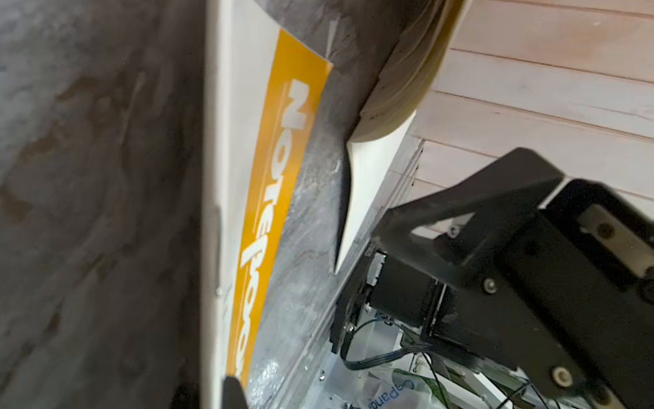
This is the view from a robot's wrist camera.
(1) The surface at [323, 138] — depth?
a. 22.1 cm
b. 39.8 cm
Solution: a
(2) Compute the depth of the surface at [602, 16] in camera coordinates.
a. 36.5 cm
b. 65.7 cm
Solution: b
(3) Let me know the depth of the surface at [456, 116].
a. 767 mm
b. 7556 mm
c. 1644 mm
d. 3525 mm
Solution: a
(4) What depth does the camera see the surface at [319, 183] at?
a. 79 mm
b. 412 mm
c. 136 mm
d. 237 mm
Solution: d
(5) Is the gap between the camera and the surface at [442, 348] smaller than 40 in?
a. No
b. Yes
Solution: b
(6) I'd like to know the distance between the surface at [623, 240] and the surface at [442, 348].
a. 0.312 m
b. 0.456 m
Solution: a
